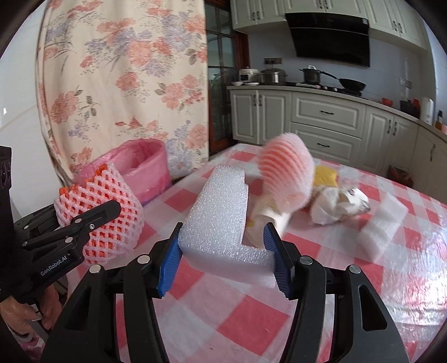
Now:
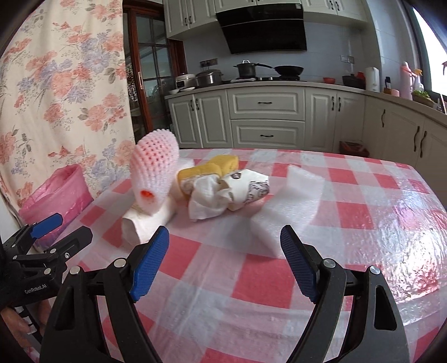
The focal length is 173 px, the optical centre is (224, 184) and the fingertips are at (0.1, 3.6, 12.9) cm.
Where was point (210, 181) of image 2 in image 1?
[335, 193]
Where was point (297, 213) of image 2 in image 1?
[390, 231]
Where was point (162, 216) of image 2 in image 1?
[287, 217]
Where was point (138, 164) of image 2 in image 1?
[289, 165]
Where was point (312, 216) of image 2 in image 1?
[393, 236]
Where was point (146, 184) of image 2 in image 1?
[301, 188]
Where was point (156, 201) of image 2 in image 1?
[297, 204]
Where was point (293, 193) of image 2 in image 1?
[386, 215]
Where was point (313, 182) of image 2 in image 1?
[400, 209]
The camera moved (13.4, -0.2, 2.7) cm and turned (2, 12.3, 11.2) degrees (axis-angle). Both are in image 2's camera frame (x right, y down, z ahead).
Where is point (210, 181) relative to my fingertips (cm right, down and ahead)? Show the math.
Match in image 1: (335, 193)
Lens distortion: too large to triangulate
Depth: about 21.9 cm
Right of the camera = (x - centre x) * depth / focal length = (210 - 224) * 21.9 / 173 = -1.8 cm
Down from the camera = (y - centre y) * depth / focal length = (181 - 184) * 21.9 / 173 = -0.4 cm
Offset = (right, down, depth) - fingertips = (-1.8, -0.4, 21.9) - (0.1, 3.6, 12.9) = (-1.9, -4.0, 9.0) cm
Between the fingers? no
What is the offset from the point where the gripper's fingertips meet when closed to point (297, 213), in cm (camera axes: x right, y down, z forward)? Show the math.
Match in image 1: (390, 231)
Lens distortion: too large to triangulate
Depth: about 17.5 cm
Right of the camera: about 8.0 cm
Down from the camera: about 3.1 cm
Offset = (right, down, depth) - fingertips = (8.0, 3.1, 17.5) - (0.1, 3.6, 12.9) = (7.9, -0.5, 4.6) cm
Between the fingers? no
